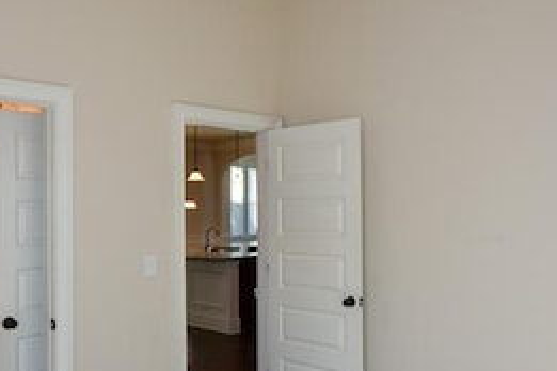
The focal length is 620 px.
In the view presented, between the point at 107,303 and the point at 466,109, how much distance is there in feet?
7.75

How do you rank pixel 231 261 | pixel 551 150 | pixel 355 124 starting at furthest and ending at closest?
1. pixel 231 261
2. pixel 355 124
3. pixel 551 150

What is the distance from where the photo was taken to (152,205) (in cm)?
373

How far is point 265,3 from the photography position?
179 inches

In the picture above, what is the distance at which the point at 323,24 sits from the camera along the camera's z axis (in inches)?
172

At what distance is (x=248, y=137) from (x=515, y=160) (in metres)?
7.40

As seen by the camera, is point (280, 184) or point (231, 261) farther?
point (231, 261)

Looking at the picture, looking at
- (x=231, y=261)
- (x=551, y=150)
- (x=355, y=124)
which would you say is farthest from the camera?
(x=231, y=261)

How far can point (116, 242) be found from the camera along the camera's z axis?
11.6ft

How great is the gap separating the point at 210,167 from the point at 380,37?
24.1 ft

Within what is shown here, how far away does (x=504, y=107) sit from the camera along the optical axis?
348 centimetres

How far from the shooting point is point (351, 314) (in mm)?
3931

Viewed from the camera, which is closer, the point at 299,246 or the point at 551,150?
the point at 551,150

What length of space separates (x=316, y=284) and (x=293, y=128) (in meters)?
1.09

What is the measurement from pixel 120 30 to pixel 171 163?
2.77ft

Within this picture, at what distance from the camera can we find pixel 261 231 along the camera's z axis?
177 inches

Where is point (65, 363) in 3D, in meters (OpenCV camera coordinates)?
(-1.14, 0.95, 3.26)

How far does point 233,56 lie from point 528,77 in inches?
76.0

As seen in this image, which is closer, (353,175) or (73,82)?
(73,82)

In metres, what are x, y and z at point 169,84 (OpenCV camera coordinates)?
(-0.68, -0.63, 3.86)

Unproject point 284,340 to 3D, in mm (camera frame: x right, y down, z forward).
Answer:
(43, 1091, 4321)

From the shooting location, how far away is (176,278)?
3.85 m

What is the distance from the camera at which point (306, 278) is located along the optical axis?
4.19 m
